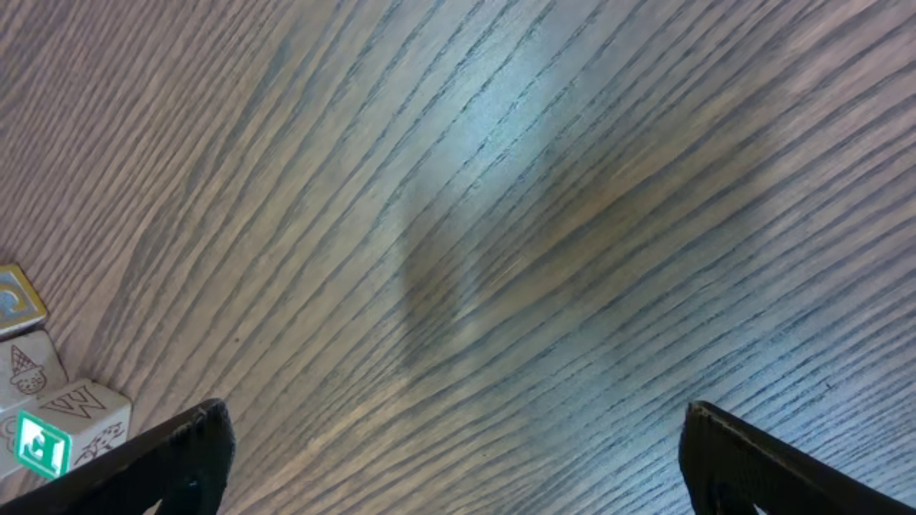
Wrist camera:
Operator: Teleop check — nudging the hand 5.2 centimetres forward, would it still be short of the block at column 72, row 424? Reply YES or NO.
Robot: YES.
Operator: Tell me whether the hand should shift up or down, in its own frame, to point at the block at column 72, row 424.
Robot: Down.
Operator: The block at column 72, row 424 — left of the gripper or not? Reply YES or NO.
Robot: YES.
